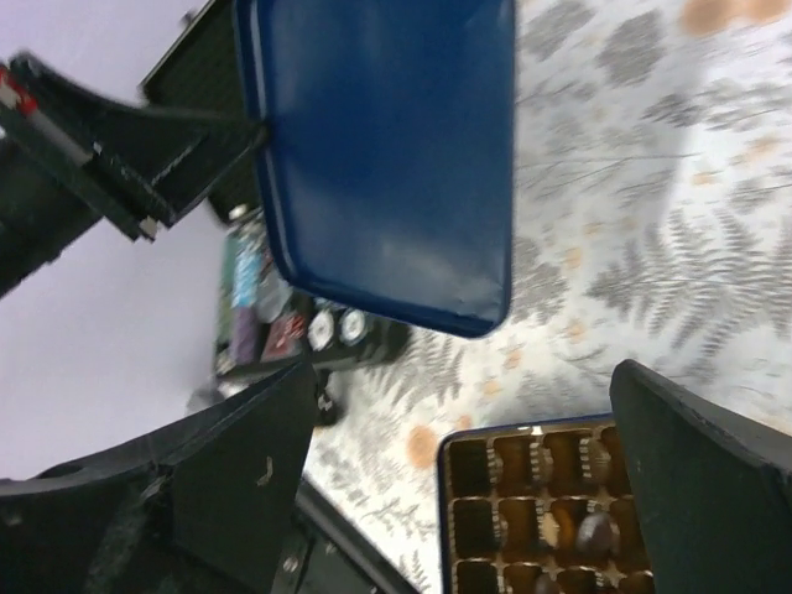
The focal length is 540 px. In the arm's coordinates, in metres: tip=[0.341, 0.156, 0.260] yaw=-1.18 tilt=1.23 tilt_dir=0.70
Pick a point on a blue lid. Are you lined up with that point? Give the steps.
Blue lid: pixel (379, 74)
Going straight down, the gripper lands at: (728, 403)
Offset right in the picture ~ -0.088 m
Offset up in the picture ~ 0.159 m
Picture right, in the arm's axes = (cos(yaw), sin(yaw)) = (cos(-1.18), sin(-1.18)) = (0.381, -0.925)
Picture up, in the arm's axes = (-sin(yaw), cos(yaw)) = (0.925, 0.381)
Move = offset right * picture right + offset up * picture up = -0.088 * (0.381, -0.925) + 0.159 * (0.925, 0.381) = (0.114, 0.142) m
Goal = tip + move = (0.341, 0.156) + (0.114, 0.142) = (0.455, 0.298) m
Length of the move = sqrt(0.114**2 + 0.142**2) = 0.182 m
Lined up (within 0.02 m)? 0.182 >= 0.02, so no
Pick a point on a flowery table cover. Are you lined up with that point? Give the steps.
Flowery table cover: pixel (703, 104)
Going straight down, the gripper lands at: (728, 403)
Offset right in the picture ~ 0.009 m, ignoring height (the point only appears left of the landing spot because of the viewpoint)
Offset up in the picture ~ 0.207 m
Picture right, in the arm's axes = (cos(yaw), sin(yaw)) = (cos(-1.18), sin(-1.18)) = (0.381, -0.925)
Picture up, in the arm's axes = (-sin(yaw), cos(yaw)) = (0.925, 0.381)
Move = offset right * picture right + offset up * picture up = 0.009 * (0.381, -0.925) + 0.207 * (0.925, 0.381) = (0.195, 0.071) m
Goal = tip + move = (0.341, 0.156) + (0.195, 0.071) = (0.536, 0.227) m
Length of the move = sqrt(0.195**2 + 0.071**2) = 0.208 m
Lined up (within 0.02 m)? 0.208 >= 0.02, so no
